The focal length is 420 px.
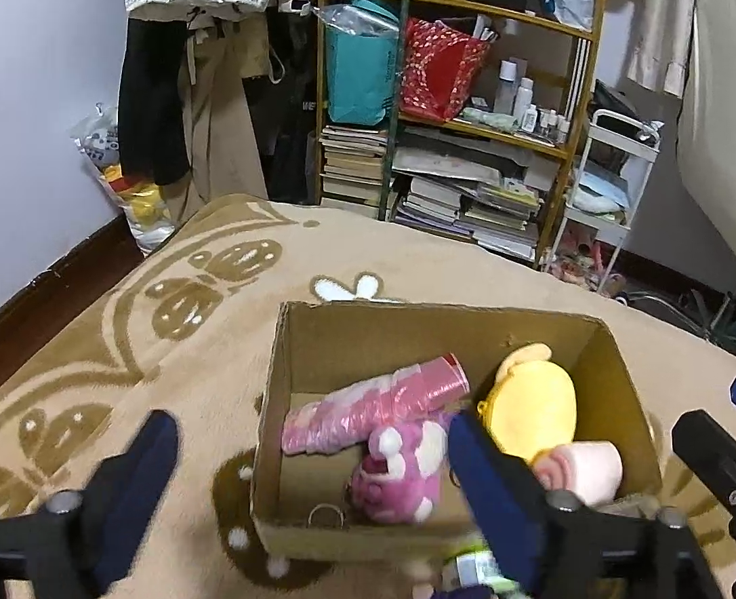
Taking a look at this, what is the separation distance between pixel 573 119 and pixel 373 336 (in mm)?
943

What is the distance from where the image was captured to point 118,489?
0.067 m

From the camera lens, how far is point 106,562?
0.054 meters

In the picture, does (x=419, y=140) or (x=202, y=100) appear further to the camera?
(x=419, y=140)

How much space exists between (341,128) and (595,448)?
0.993 meters

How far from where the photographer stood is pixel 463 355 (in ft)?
1.012

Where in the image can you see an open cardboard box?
(293, 357)

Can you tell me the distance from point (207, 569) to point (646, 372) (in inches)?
19.30

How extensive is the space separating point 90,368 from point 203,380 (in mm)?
130

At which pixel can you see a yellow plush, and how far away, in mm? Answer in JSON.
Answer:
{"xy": [530, 405], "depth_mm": 280}

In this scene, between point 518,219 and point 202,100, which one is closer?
point 202,100

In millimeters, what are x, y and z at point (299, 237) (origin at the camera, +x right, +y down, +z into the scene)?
(-88, -80, 536)

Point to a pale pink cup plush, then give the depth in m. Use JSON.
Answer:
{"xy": [584, 469], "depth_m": 0.222}

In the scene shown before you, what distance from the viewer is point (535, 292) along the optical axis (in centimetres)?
50.1

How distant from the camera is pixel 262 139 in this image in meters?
1.099

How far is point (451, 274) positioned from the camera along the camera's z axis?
0.506 meters

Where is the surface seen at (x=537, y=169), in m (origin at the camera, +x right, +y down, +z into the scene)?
(0.479, -0.356, 1.063)

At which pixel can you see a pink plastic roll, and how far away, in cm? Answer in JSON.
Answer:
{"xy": [381, 412], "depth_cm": 27.2}

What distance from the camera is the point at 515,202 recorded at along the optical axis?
1.093m

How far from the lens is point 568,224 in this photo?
1.204m
